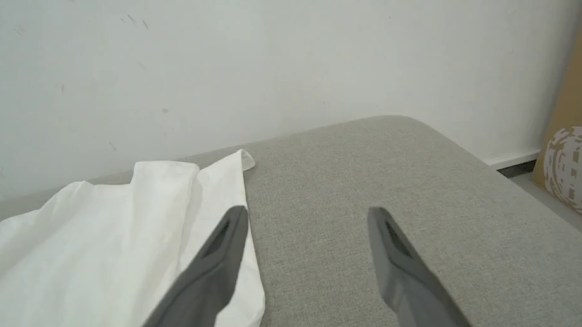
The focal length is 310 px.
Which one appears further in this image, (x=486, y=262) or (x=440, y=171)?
(x=440, y=171)

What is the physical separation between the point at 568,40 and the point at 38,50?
1078mm

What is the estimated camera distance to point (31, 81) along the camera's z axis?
55.7 cm

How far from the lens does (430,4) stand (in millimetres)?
596

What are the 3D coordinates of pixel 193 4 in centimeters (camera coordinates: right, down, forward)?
(-16.3, -26.6, 53.8)

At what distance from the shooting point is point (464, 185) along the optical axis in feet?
1.126

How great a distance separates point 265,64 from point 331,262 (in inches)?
17.41

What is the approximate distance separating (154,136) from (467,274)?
59.7cm

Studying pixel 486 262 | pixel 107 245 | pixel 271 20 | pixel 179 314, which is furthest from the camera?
pixel 271 20

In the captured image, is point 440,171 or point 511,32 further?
point 511,32

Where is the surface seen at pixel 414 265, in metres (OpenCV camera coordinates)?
(0.033, 0.027, 0.081)

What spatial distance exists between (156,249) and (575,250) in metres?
0.379

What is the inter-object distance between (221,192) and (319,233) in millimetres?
138

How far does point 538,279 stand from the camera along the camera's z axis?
0.760 feet

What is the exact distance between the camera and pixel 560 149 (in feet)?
2.330

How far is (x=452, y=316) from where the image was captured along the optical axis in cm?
6.5

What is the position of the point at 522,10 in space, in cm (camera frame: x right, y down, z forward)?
(48.7, -32.4, 62.7)

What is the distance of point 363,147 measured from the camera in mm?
448

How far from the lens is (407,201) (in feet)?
1.076

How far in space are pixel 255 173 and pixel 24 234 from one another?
27.4 centimetres

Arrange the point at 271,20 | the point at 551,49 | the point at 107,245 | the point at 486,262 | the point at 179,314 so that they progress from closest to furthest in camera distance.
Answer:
1. the point at 179,314
2. the point at 486,262
3. the point at 107,245
4. the point at 271,20
5. the point at 551,49

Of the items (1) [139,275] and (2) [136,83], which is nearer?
(1) [139,275]

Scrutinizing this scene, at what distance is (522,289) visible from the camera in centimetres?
22.7
